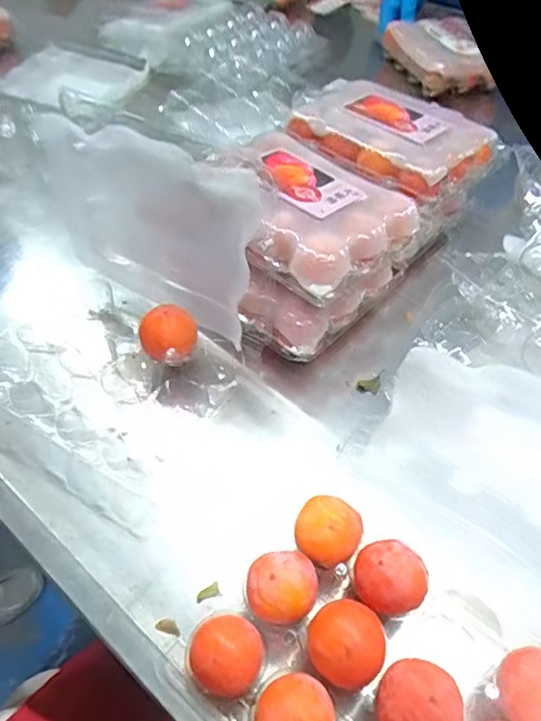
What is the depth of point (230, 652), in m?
0.283
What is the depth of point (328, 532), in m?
0.322
